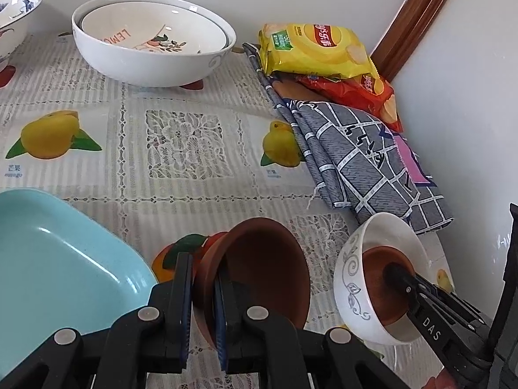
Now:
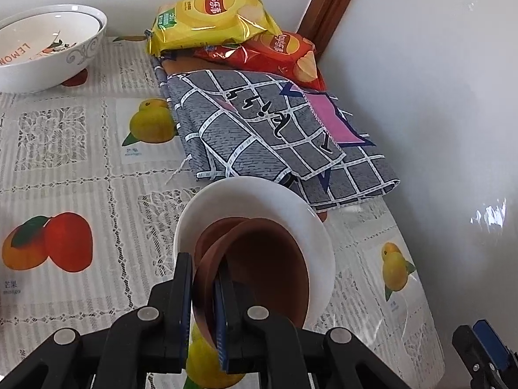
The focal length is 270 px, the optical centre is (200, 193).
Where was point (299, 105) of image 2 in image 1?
[390, 146]
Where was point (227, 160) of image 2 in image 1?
[363, 195]
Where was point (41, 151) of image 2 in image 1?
[178, 158]
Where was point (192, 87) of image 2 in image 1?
[327, 121]
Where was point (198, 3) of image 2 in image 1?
[308, 30]
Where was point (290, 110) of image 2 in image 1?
[384, 150]
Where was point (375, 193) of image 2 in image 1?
[437, 228]
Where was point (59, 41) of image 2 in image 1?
[164, 36]
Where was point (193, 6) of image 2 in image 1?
[304, 32]
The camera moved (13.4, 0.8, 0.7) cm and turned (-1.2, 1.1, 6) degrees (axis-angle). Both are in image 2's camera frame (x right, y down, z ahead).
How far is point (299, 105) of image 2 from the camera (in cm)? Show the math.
Match in image 1: (390, 146)
Lens distortion: too large to triangulate
Estimated depth: about 31.1 cm
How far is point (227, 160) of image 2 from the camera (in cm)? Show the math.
Match in image 1: (363, 195)
Lens distortion: too large to triangulate
Estimated depth: about 22.9 cm
